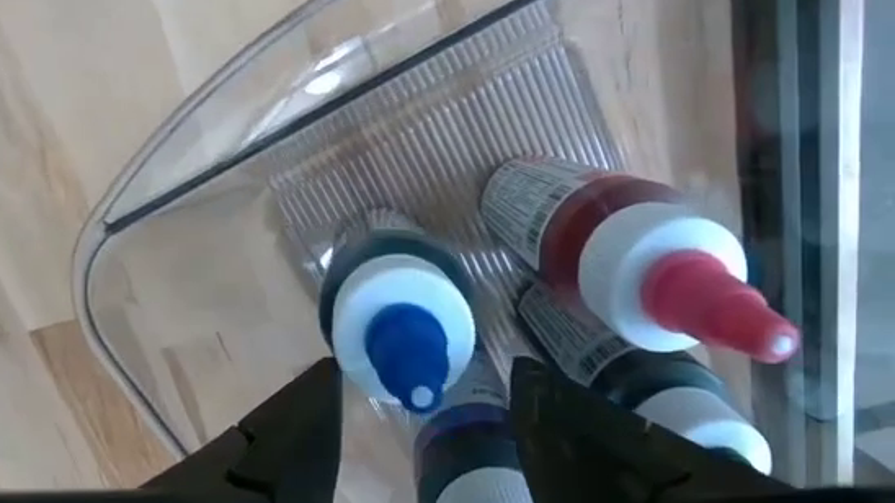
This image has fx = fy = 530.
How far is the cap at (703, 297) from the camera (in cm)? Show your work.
Actual size ~ 2.5 cm
Opposite edges: (647, 275), (799, 334)
Size in pixels = sqrt((799 - 647)**2 + (334 - 275)**2) = 163 px
Depth = focal length * actual size / size in pixels = 530 * 2.5 / 163 = 8.1 cm
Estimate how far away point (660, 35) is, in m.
0.176
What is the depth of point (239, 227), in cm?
19.2
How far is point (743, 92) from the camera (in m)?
0.181
